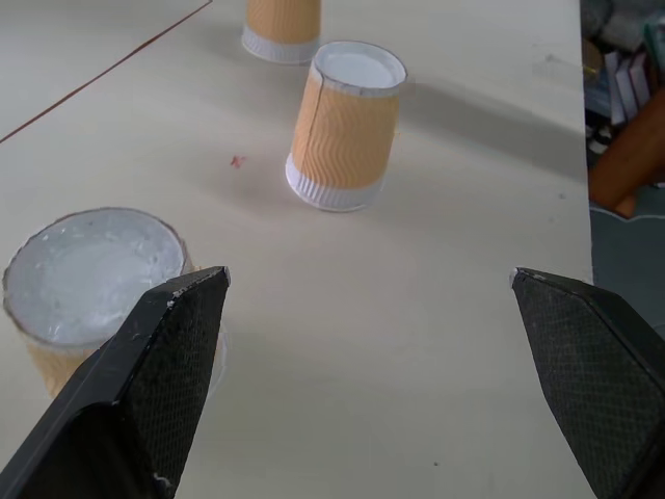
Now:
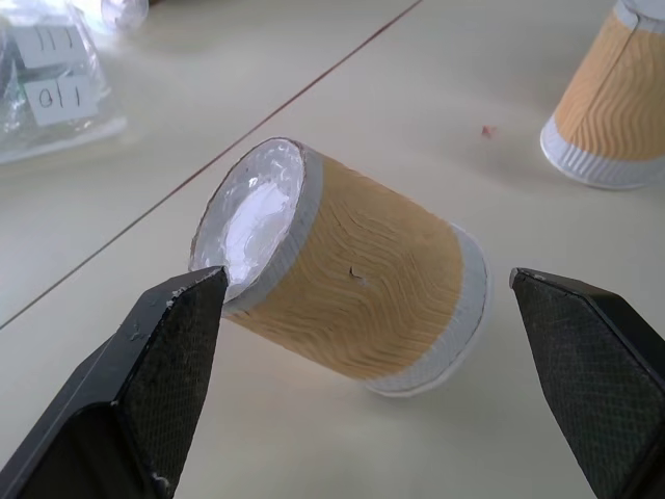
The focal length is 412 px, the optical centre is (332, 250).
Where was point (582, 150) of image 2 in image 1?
[310, 179]
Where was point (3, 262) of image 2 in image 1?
out of view
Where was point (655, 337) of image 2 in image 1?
on the gripper
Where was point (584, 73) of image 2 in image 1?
[301, 114]
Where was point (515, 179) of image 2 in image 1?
[259, 205]
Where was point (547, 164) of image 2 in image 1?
[289, 191]
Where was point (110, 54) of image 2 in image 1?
out of view
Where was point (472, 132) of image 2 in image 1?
[224, 159]
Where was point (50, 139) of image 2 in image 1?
out of view
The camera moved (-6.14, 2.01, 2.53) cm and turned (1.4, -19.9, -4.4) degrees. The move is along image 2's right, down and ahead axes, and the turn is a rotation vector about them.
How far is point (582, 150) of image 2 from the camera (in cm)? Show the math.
In image 1: (310, 179)
Lens distortion: small
Corrected for the turn = (310, 179) rotated by (-1.4, 19.9, 4.4) degrees = (462, 191)
Shift in x = 462 - 582 = -120 px
Pixels from centre = 462 - 332 = 130 px
Depth = (focal length × move right - pixels from centre × move ahead) / shift = (412 × (-6.14) - 130 × 2.53) / (-120) = (-2529.68 - 328.9) / (-120) = -2858.58 / (-120) = 23.8 cm
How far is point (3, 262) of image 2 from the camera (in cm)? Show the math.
In image 1: out of view, so can't triangulate
Estimated depth ≈ 23.1 cm
